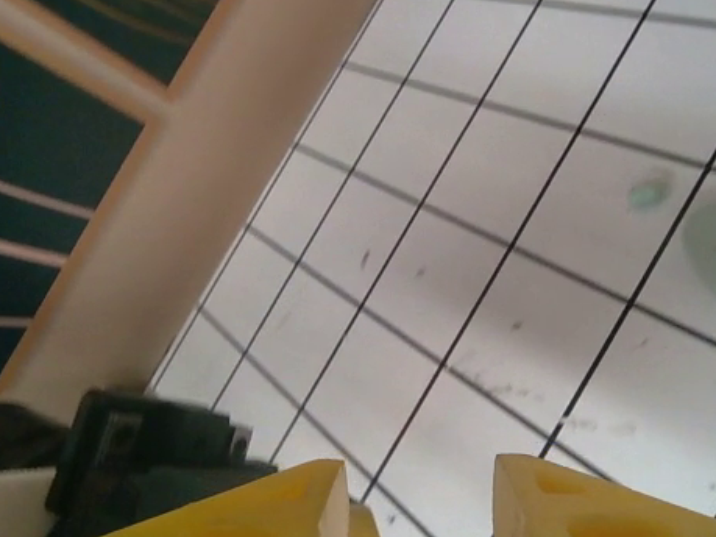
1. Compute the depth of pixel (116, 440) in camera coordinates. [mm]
Around 179 millimetres
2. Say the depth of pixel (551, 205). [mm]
Around 438 millimetres
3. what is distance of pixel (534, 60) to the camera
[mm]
Around 493 millimetres
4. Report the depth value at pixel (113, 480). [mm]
Around 164 millimetres
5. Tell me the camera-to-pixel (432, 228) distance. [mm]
Around 501 millimetres
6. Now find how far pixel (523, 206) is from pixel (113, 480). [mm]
Around 358 millimetres
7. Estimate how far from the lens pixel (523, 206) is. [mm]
Around 453 millimetres
